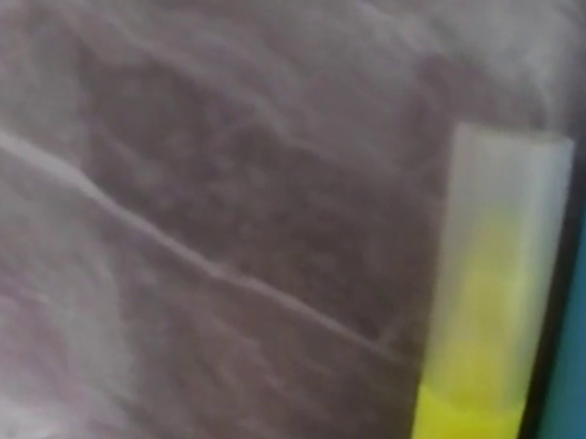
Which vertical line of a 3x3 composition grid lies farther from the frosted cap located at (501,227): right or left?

left

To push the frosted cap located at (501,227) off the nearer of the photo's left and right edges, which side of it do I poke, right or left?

left

